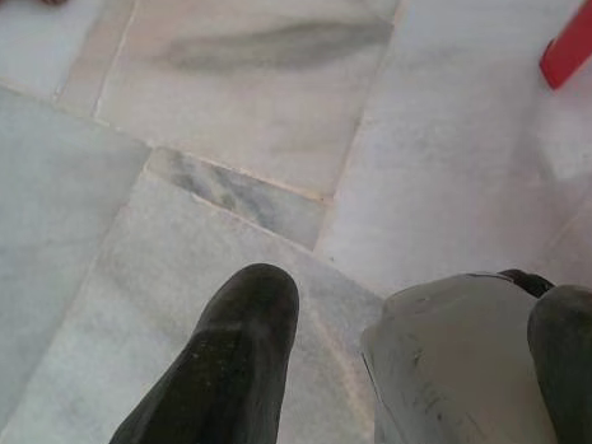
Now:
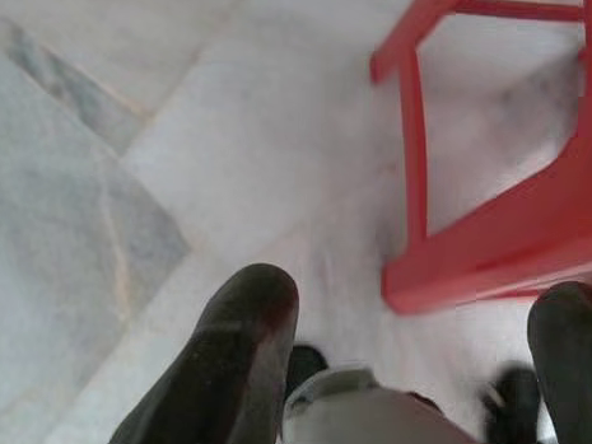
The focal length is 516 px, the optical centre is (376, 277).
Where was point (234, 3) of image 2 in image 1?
[379, 56]
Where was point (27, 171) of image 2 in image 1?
hidden
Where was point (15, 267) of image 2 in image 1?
hidden
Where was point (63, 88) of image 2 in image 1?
[233, 197]
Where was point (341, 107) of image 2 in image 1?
[529, 124]
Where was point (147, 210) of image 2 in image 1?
[357, 301]
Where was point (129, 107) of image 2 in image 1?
[305, 195]
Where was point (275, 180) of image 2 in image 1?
[486, 225]
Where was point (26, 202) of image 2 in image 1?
hidden
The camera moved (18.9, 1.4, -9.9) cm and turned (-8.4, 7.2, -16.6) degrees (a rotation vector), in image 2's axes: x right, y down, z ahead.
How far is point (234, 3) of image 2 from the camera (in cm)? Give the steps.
In image 1: (379, 56)
Lens distortion: small
Without the rotation = (379, 56) rotated by (8.4, -7.2, 16.6) degrees = (392, -38)
Parallax in x = 392 - 234 = 158 px
Pixels from centre = 392 - 376 = 16 px
Depth = (focal length * move right - pixels from centre * move ahead) / parallax = (516 * 18.9 - 16 * (-9.9)) / 158 = (9752.4 - (-158.4)) / 158 = 9910.8 / 158 = 62.7 cm
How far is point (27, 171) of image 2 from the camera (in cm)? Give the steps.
In image 1: hidden, so can't triangulate
Estimated depth ~ 57.3 cm
